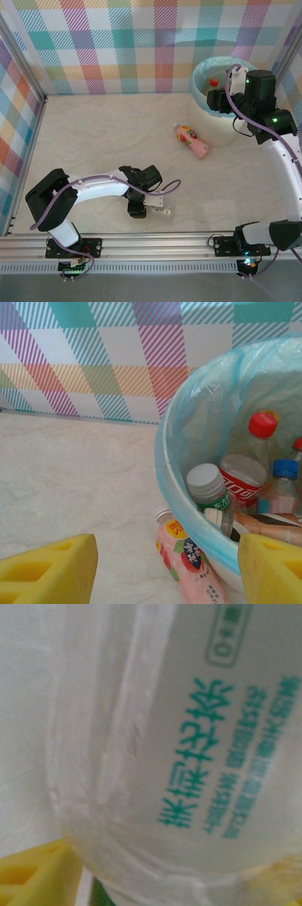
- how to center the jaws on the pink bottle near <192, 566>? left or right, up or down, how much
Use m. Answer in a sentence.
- To aim the arm at the pink bottle near <192, 566>, jog it 0.042 m right and 0.254 m down.
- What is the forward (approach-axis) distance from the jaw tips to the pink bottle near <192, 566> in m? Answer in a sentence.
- Along the gripper's pointing direction, the pink bottle near <192, 566> lies ahead of the fingertips by 0.199 m.
